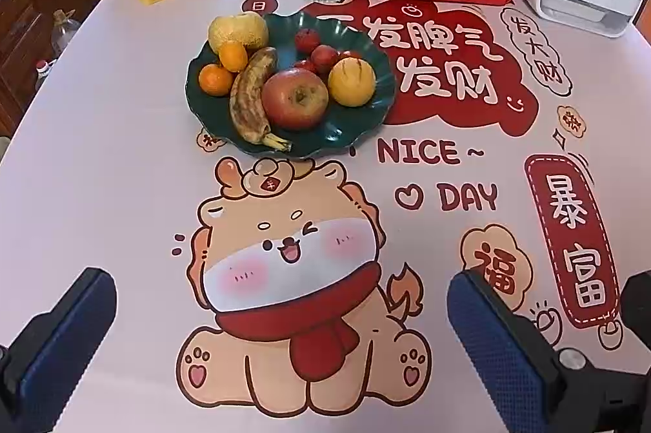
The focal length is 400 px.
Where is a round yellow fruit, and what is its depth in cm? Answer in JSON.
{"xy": [352, 82], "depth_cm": 40.6}
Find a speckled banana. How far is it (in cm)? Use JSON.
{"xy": [252, 102], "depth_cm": 40.7}
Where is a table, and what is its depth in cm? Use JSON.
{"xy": [86, 188], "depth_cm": 39.7}
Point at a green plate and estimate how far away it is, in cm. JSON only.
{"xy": [209, 117], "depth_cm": 41.6}
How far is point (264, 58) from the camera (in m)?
0.45
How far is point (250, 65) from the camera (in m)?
0.44
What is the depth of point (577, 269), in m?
0.32
